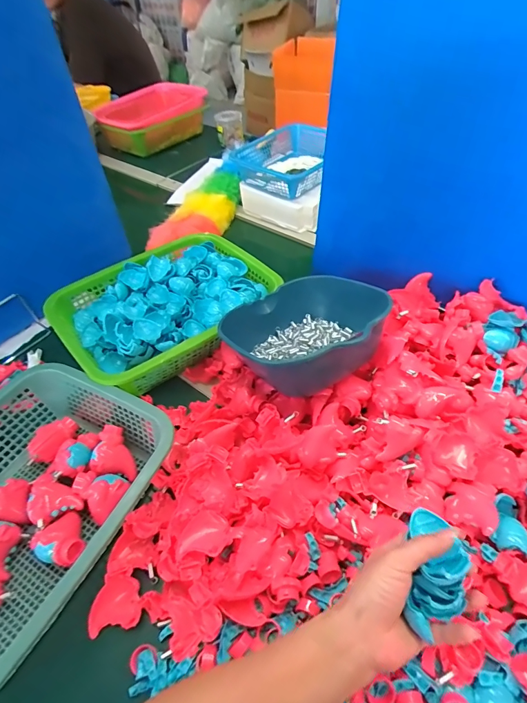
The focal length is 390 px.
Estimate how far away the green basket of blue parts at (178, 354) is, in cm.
66.3
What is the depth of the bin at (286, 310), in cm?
54.9
